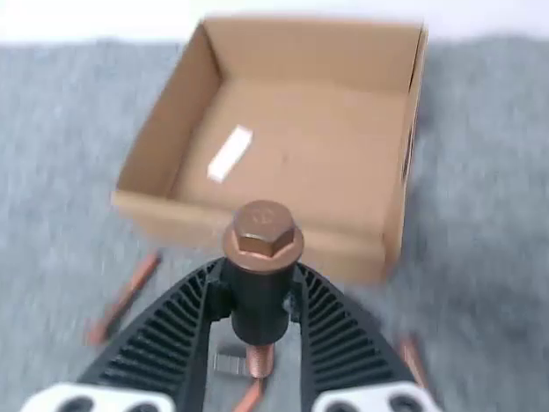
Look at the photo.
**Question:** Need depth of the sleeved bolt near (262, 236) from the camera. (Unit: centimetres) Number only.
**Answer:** 10.4

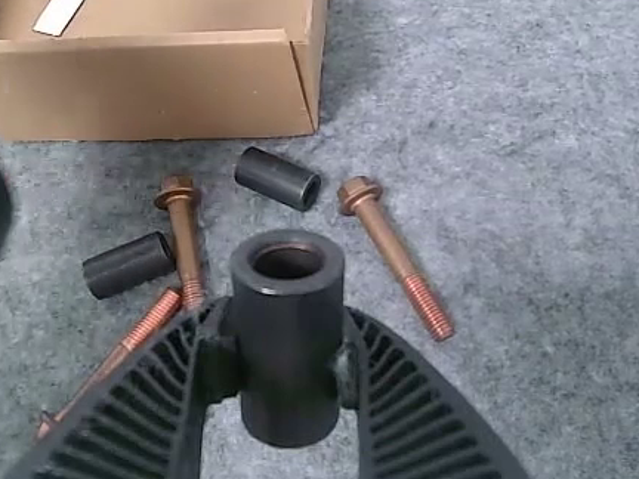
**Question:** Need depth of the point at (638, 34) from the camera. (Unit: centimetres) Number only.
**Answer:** 31.0

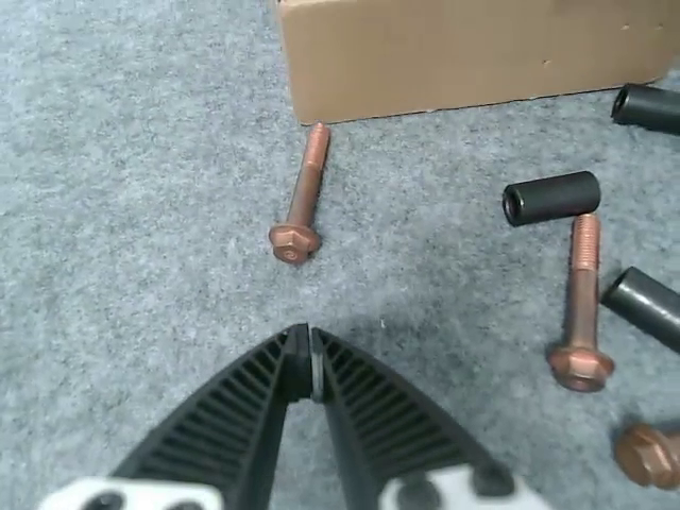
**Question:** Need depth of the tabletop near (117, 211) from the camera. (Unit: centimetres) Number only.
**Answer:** 22.0

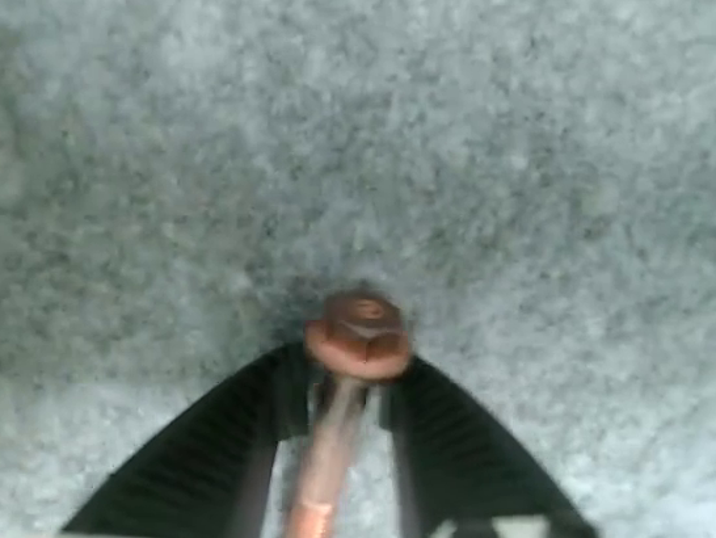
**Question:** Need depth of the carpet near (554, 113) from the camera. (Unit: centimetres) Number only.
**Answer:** 10.8

